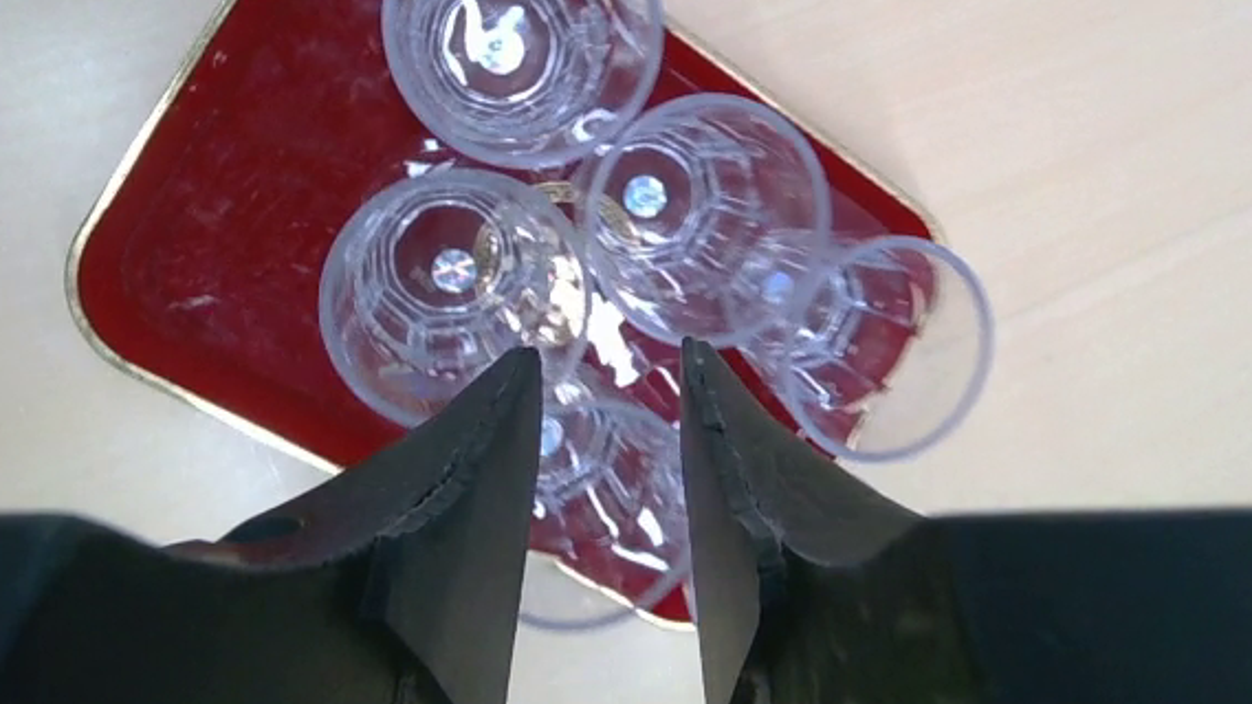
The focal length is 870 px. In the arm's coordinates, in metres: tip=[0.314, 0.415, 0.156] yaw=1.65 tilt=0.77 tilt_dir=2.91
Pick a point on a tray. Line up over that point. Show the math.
Tray: at (280, 124)
Spot straight below the gripper: (510, 258)
Offset right in the image ≈ -0.063 m
Offset up in the image ≈ 0.042 m
Image right, in the arm's axes = (cos(yaw), sin(yaw)) = (cos(1.65), sin(1.65)) = (-0.079, 0.997)
Image up, in the arm's axes = (-sin(yaw), cos(yaw)) = (-0.997, -0.079)
Move = offset right × image right + offset up × image up = -0.063 × (-0.079, 0.997) + 0.042 × (-0.997, -0.079) = (-0.037, -0.066) m
Goal = tip + move = (0.314, 0.415) + (-0.037, -0.066) = (0.277, 0.349) m
Length of the move = √((-0.037)² + (-0.066)²) = 0.076 m
Lined up before moving (within 0.02 m)? 0.076 ≥ 0.02, so no
